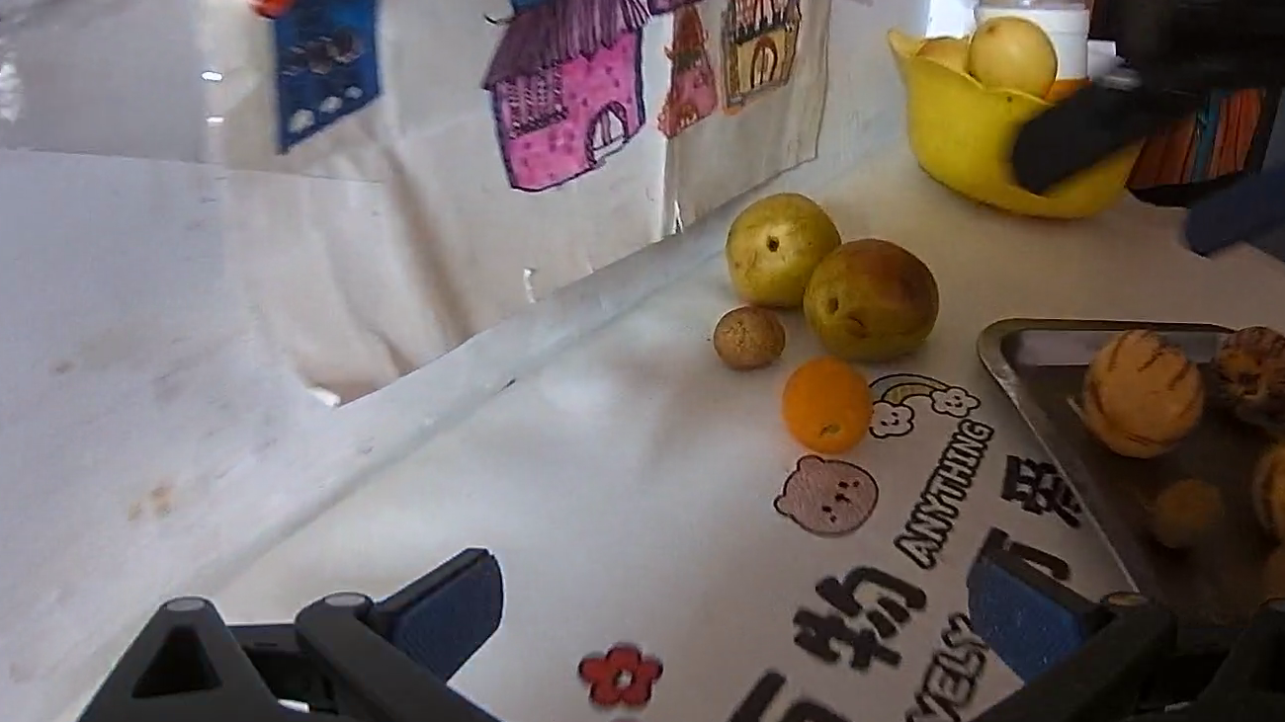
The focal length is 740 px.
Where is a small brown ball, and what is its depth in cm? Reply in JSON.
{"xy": [747, 338], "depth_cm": 29.7}
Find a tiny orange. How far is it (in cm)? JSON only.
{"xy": [824, 395], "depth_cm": 25.1}
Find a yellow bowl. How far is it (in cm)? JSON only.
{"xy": [967, 123], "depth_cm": 44.0}
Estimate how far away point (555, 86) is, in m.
0.24
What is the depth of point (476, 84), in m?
0.21
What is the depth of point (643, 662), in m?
0.19
